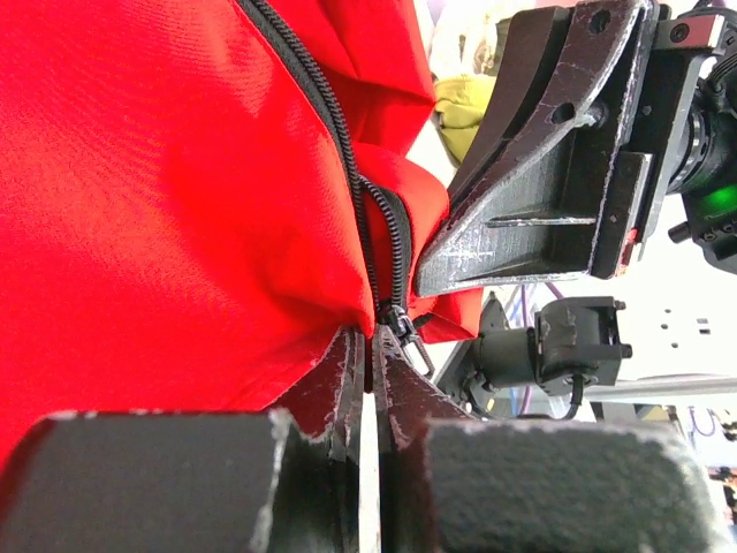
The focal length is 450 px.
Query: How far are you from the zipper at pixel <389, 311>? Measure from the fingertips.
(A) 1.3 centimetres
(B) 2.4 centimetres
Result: (A)
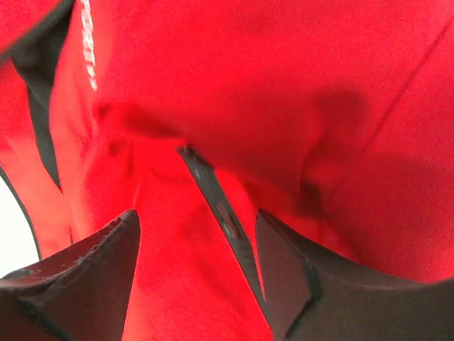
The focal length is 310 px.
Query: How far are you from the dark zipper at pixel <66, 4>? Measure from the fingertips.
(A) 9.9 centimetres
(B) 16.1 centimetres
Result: (B)
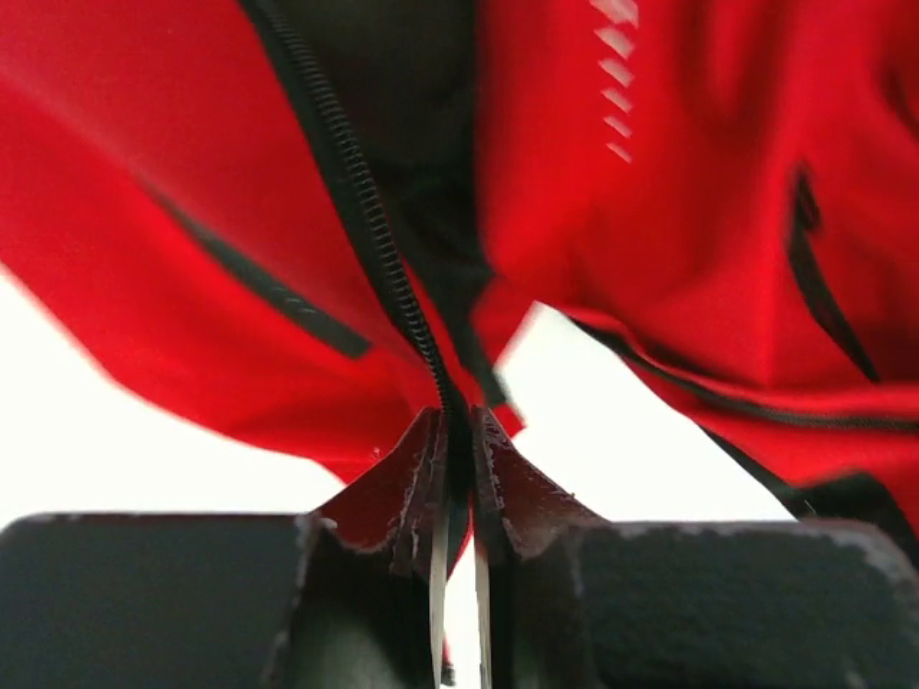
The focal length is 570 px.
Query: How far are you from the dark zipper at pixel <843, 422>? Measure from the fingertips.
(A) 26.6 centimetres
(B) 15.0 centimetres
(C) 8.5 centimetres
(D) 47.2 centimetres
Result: (B)
